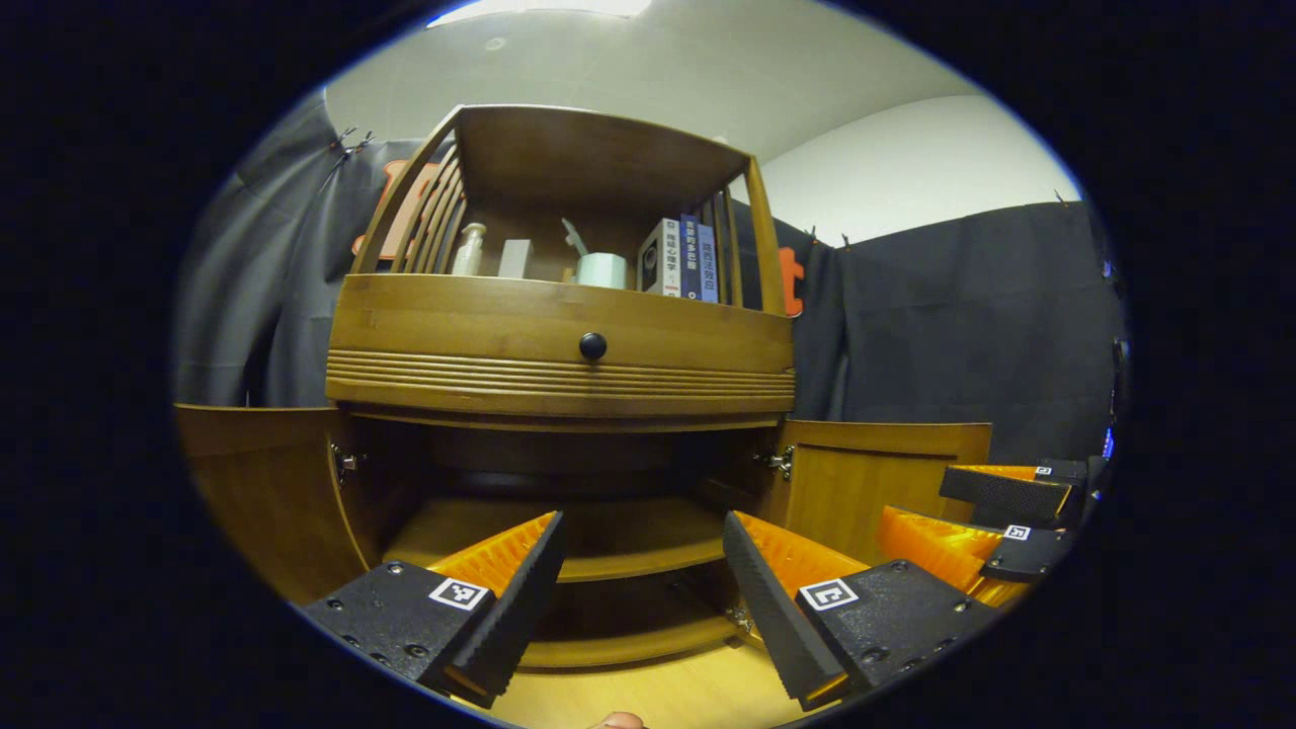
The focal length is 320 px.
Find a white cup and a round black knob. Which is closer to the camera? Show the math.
White cup: pixel (600, 266), depth: about 46.1 cm
Round black knob: pixel (591, 342), depth: about 27.5 cm
Compare the depths: 27.5 < 46.1
Answer: round black knob
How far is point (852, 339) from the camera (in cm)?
92.9
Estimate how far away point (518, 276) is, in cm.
53.8
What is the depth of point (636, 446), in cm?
63.8
